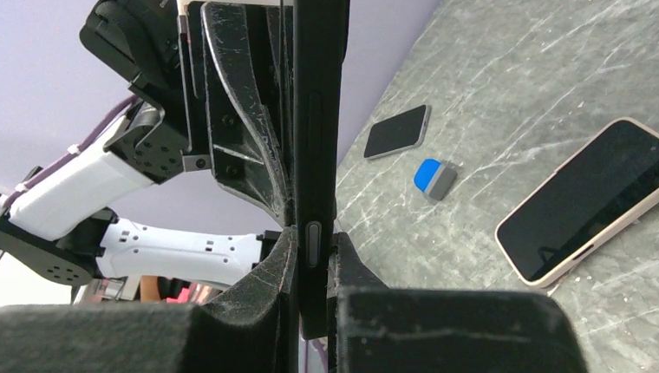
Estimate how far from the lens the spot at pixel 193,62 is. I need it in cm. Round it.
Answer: 21 centimetres
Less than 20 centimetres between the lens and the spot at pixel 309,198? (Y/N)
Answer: Y
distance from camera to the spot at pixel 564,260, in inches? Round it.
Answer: 12 inches
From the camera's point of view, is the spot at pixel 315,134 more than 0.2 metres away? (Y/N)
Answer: N
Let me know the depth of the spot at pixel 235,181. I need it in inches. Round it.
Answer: 9 inches
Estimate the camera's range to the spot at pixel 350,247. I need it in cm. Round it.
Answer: 12 centimetres
